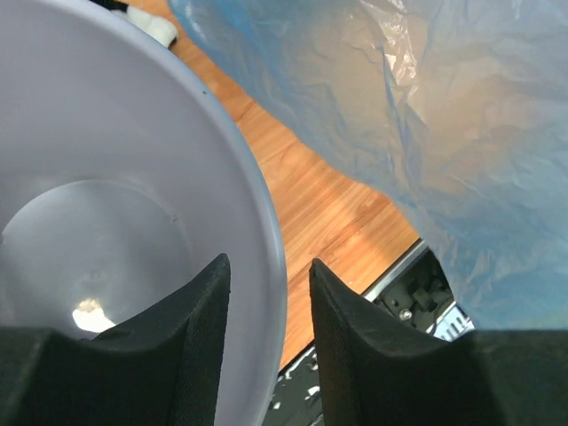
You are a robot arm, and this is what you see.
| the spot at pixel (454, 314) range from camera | 48.6 cm. |
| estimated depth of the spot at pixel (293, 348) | 42.5 cm. |
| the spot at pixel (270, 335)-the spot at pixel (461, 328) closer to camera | The spot at pixel (270, 335). |
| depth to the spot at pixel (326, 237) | 45.2 cm. |
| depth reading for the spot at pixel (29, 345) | 3.3 cm. |
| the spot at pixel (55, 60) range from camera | 17.7 cm. |
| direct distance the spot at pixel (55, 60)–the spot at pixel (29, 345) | 18.8 cm. |
